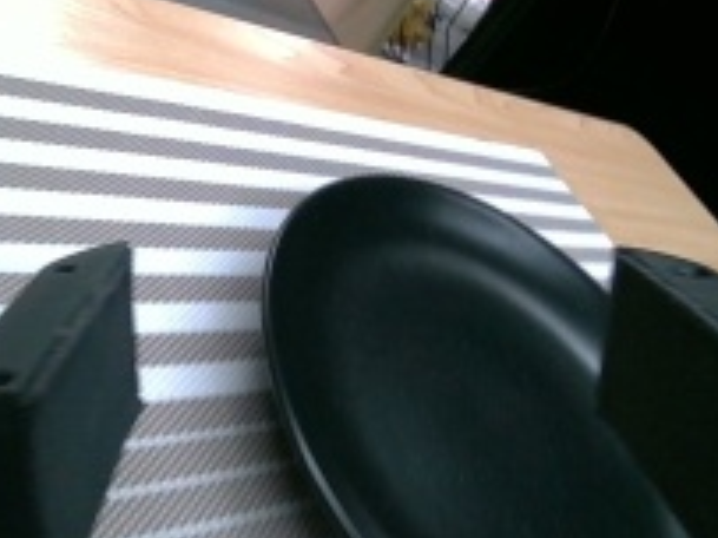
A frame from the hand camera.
The camera is separated from the spot at pixel (157,284) by 24 centimetres.
Looking through the camera, the spot at pixel (235,231) is about 28 centimetres away.
Of the spot at pixel (40,468) and the spot at pixel (348,408), nearest the camera position is the spot at pixel (40,468).
The camera depth at the spot at pixel (627,207) is 53 centimetres.
Seen from the camera, the spot at pixel (210,284) lies at a depth of 26 centimetres.
In the real scene, the spot at pixel (40,468) and the spot at pixel (627,207) are separated by 51 centimetres, point to point.
Looking through the camera, the spot at pixel (79,525) is about 8 centimetres away.
